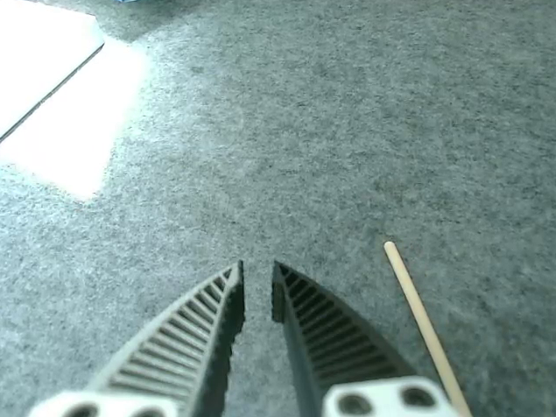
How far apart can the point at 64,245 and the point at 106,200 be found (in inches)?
1.34

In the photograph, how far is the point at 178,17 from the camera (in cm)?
34.3

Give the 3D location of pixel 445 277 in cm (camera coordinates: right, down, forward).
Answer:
(8.3, 3.4, 19.7)

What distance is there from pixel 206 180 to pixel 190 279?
0.064m

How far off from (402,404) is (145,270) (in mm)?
160

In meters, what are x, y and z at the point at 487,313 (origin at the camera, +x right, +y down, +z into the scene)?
(0.097, 0.049, 0.185)

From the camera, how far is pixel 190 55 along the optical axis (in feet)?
1.016

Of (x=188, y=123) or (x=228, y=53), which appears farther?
(x=228, y=53)

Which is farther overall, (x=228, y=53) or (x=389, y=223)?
(x=228, y=53)

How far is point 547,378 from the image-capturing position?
6.63 inches

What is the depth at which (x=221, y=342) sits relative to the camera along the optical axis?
0.099 metres

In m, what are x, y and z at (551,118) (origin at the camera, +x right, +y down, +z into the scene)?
(0.176, -0.058, 0.256)

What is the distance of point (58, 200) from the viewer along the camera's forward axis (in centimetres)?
23.4

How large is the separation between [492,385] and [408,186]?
4.25 inches

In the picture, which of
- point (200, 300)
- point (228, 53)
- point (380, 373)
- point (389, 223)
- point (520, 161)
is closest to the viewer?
point (380, 373)

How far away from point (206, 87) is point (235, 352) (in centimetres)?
19.0

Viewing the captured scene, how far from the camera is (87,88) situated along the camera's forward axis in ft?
0.956

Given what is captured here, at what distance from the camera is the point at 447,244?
0.678 feet

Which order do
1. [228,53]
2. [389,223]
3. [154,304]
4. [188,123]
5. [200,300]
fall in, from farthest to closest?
[228,53] → [188,123] → [389,223] → [154,304] → [200,300]

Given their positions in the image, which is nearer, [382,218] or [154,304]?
[154,304]

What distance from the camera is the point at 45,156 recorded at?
10.03 inches

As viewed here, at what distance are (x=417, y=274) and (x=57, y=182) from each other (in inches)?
8.43

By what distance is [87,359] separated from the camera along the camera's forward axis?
0.181 m
